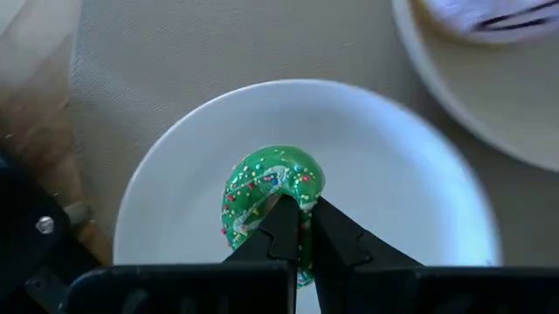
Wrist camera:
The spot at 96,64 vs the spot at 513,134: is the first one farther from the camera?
Yep.

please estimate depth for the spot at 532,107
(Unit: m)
0.143 meters.

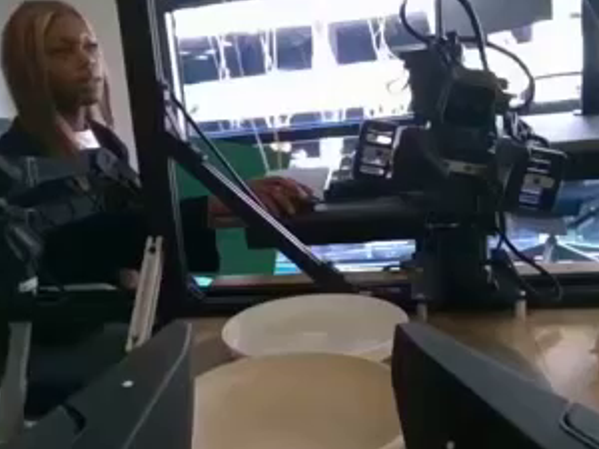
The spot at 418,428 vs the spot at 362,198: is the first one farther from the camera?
Nope.

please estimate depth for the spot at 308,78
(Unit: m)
3.488 meters.

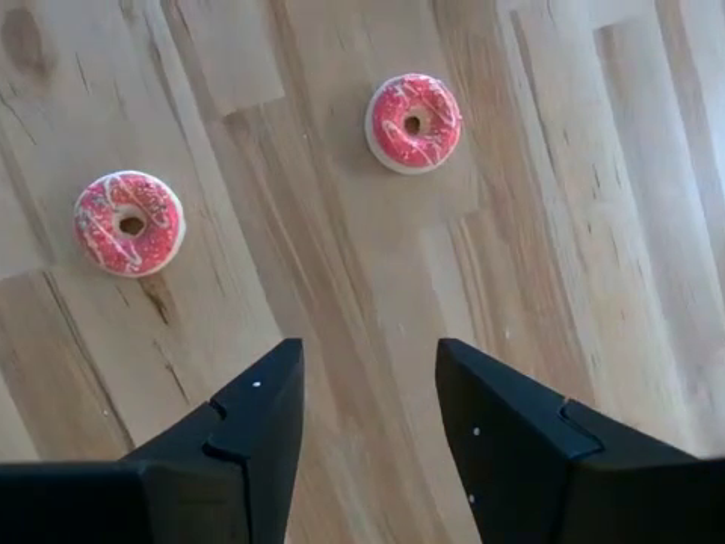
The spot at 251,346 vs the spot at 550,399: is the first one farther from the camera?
Yep.

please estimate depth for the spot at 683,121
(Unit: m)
0.304 meters.

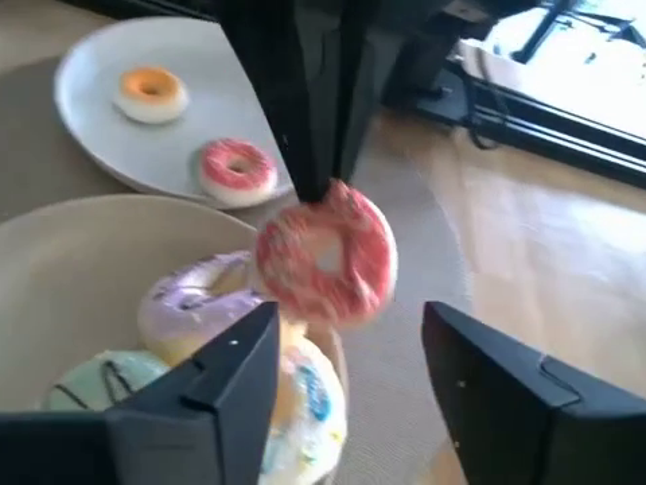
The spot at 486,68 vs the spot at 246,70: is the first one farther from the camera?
Yep.

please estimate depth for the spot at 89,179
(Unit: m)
0.277 meters.

